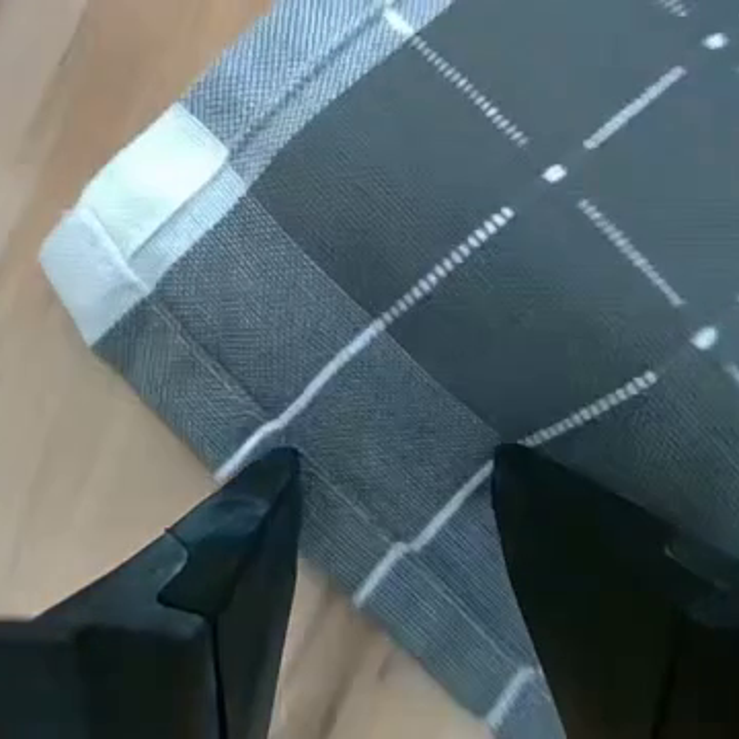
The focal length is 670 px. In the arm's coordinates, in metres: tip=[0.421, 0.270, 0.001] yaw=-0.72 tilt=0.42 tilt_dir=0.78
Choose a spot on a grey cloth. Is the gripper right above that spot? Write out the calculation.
Grey cloth: pixel (586, 228)
Going straight down, the gripper lands at: (396, 482)
Gap right in the image ≈ 0.030 m
Gap up in the image ≈ 0.041 m
Image right, in the arm's axes = (cos(yaw), sin(yaw)) = (cos(-0.72), sin(-0.72)) = (0.752, -0.659)
Image up, in the arm's axes = (-sin(yaw), cos(yaw)) = (0.659, 0.752)
Move = gap right × image right + gap up × image up = 0.030 × (0.752, -0.659) + 0.041 × (0.659, 0.752) = (0.050, 0.011) m
Target = tip + move = (0.421, 0.270) + (0.050, 0.011) = (0.471, 0.281) m
Distance to move = √(0.050² + 0.011²) = 0.051 m
Lined up (within 0.02 m)? 0.051 ≥ 0.02, so no
